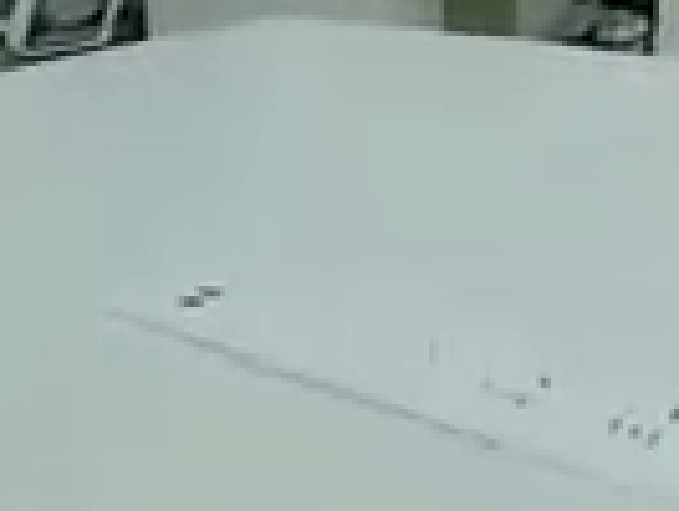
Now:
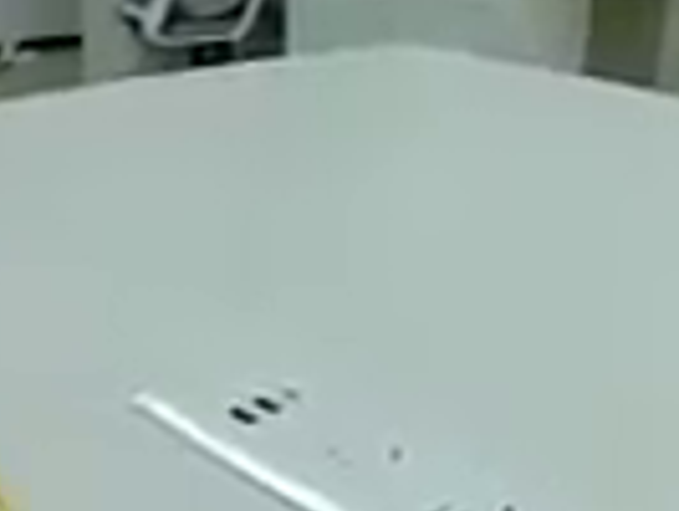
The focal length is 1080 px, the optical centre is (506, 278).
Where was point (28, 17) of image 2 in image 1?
out of view
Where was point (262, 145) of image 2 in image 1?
[163, 108]
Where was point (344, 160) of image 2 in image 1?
[241, 113]
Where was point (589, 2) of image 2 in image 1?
out of view
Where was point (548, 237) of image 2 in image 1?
[437, 156]
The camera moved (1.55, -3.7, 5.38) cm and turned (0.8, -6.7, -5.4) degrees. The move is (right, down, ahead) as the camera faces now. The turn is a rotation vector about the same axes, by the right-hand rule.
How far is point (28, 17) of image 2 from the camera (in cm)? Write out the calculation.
Same point in image 1: out of view, so can't triangulate
Depth ≈ 432.2 cm
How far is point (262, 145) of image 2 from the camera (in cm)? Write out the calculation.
Same point in image 1: (163, 108)
Lens distortion: too large to triangulate
Depth ≈ 63.9 cm
